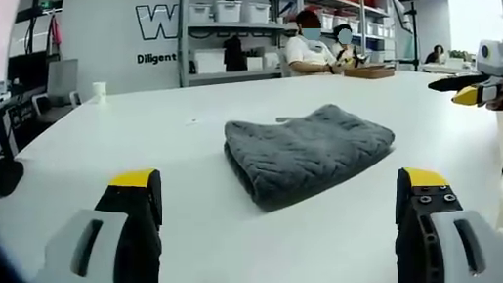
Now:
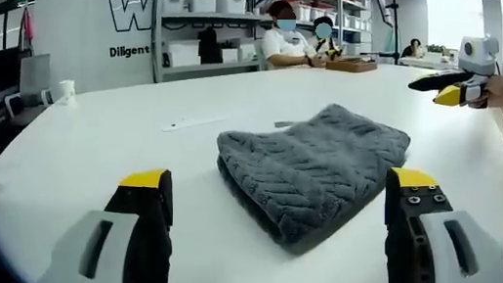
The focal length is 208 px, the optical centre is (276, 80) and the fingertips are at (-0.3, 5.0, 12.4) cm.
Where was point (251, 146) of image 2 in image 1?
[250, 132]
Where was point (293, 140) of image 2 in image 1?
[287, 131]
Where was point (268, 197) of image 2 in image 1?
[252, 164]
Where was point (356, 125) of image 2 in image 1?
[343, 121]
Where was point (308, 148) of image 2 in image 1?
[297, 137]
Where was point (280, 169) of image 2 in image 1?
[268, 149]
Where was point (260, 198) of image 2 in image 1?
[247, 167]
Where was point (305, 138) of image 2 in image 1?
[297, 130]
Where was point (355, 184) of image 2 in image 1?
[323, 163]
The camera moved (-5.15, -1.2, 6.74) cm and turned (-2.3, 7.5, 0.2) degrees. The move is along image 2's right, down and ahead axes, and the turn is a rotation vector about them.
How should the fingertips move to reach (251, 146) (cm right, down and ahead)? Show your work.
Same point in image 1: (250, 132)
Lens distortion: small
Corrected for the turn = (250, 132) rotated by (2.3, -7.5, -0.2) degrees = (222, 125)
Shift in x = 222 - 251 = -29 px
Pixels from centre = 222 - 276 = -54 px
Depth = (focal length * move right - pixels from centre * move ahead) / shift = (208 * (-5.15) - (-54) * 6.74) / (-29) = (-1071.2 - (-363.96)) / (-29) = -707.24 / (-29) = 24.4 cm
Right of the camera ≈ -3.0 cm
Down from the camera ≈ 8.0 cm
From the fingertips = (right, down, depth) - fingertips = (-3.0, 8.0, 24.4) - (-0.3, 5.0, 12.4) = (-2.7, 3.0, 12.0) cm
Between the fingers? no
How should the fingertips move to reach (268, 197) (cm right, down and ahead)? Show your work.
Same point in image 1: (252, 164)
Lens distortion: large, but it has little effect on this depth
Corrected for the turn = (252, 164) rotated by (2.3, -7.5, -0.2) degrees = (225, 156)
Shift in x = 225 - 268 = -43 px
Pixels from centre = 225 - 276 = -51 px
Depth = (focal length * move right - pixels from centre * move ahead) / shift = (208 * (-5.15) - (-51) * 6.74) / (-43) = (-1071.2 - (-343.74)) / (-43) = -727.46 / (-43) = 16.9 cm
Right of the camera ≈ -0.7 cm
Down from the camera ≈ 10.7 cm
From the fingertips = (right, down, depth) - fingertips = (-0.7, 10.7, 16.9) - (-0.3, 5.0, 12.4) = (-0.4, 5.7, 4.5) cm
Between the fingers? no
